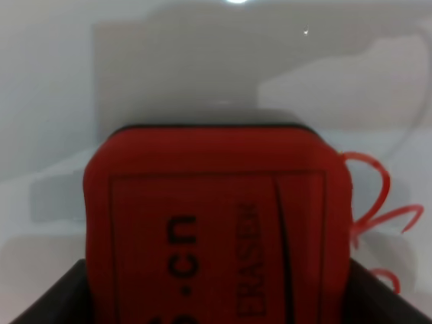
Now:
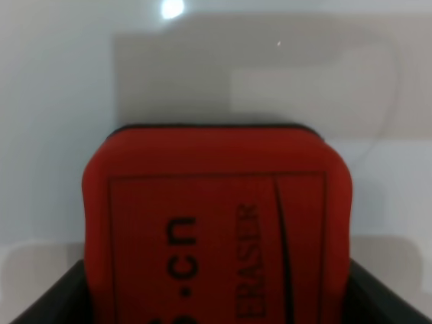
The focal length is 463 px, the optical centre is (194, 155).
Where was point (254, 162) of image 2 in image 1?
moved
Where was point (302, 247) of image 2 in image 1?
moved
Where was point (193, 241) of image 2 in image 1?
moved
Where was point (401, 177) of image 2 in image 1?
out of view
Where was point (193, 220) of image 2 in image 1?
moved
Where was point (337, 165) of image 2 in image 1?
on the gripper
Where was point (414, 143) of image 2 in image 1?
out of view
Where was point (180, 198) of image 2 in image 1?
moved
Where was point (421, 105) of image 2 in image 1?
out of view
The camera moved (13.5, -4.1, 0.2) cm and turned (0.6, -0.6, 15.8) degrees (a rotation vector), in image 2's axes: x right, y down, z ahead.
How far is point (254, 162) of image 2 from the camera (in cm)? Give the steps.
In image 1: it moved, so can't triangulate
Estimated depth ≈ 8.8 cm
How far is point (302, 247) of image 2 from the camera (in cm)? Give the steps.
In image 1: it moved, so can't triangulate
Estimated depth ≈ 9.0 cm
